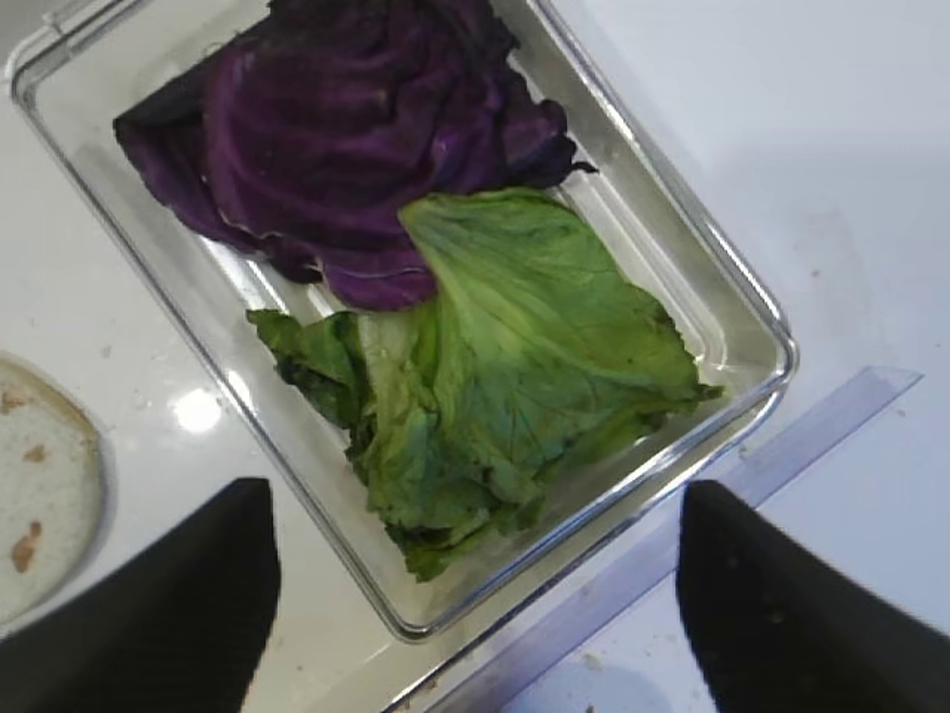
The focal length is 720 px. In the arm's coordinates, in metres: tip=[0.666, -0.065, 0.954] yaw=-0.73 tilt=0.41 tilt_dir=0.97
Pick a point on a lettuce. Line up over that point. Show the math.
Lettuce: at (472, 397)
Spot straight below the gripper: (491, 458)
Offset right in the picture ≈ -0.005 m
Offset up in the picture ≈ 0.017 m
Picture right, in the arm's axes = (cos(yaw), sin(yaw)) = (cos(-0.73), sin(-0.73)) = (0.745, -0.667)
Picture up, in the arm's axes = (-sin(yaw), cos(yaw)) = (0.667, 0.745)
Move = offset right × picture right + offset up × picture up = -0.005 × (0.745, -0.667) + 0.017 × (0.667, 0.745) = (0.008, 0.016) m
New position = tip + move = (0.666, -0.065) + (0.008, 0.016) = (0.674, -0.049) m
Length of the move = √(0.008² + 0.016²) = 0.018 m
Already lined up (within 0.02 m)? 0.018 < 0.02, so yes
